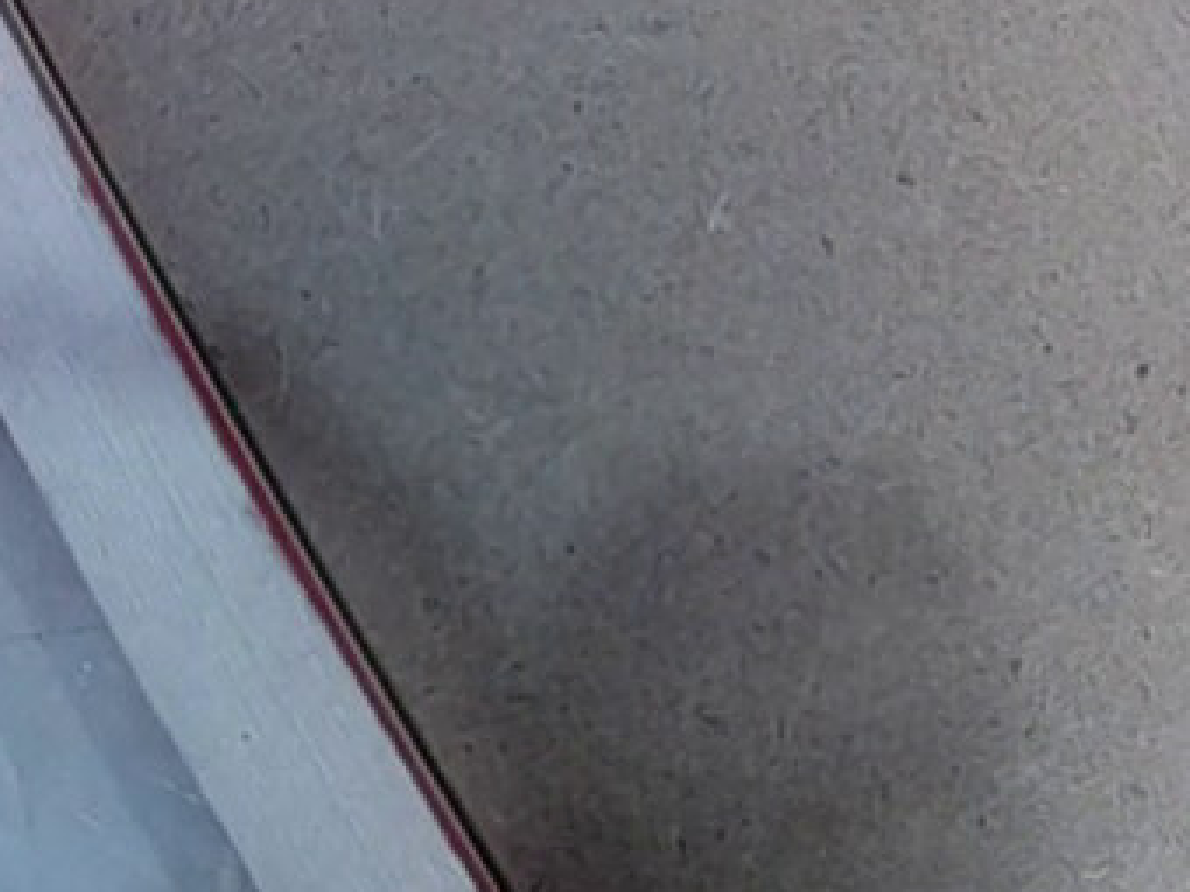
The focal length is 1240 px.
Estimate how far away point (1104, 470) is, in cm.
9.7
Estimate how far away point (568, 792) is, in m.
0.101
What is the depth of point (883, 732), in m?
0.099
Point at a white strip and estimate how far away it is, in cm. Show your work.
Position in the image: (316, 799)
Endpoints: (123, 642), (282, 554)
Apparent size = √((282 - 123)² + (642 - 554)²) = 182 px
Actual size ≈ 1.4 cm
Distance from the camera = focal length · actual size / apparent size = 1240 · 1.4 / 182 = 9.5 cm
